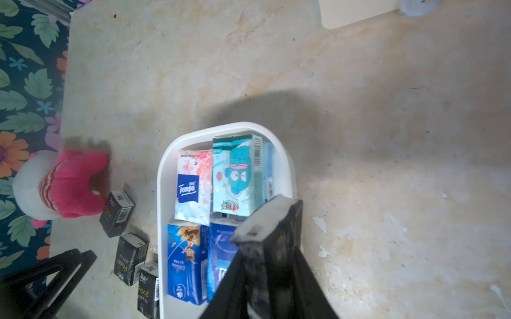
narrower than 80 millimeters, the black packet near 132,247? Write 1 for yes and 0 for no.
1
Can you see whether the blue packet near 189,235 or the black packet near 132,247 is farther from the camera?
Of the blue packet near 189,235 and the black packet near 132,247, the one with the larger depth is the black packet.
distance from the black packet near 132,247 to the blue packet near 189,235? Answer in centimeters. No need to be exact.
The direct distance between the black packet near 132,247 and the blue packet near 189,235 works out to 17 centimeters.
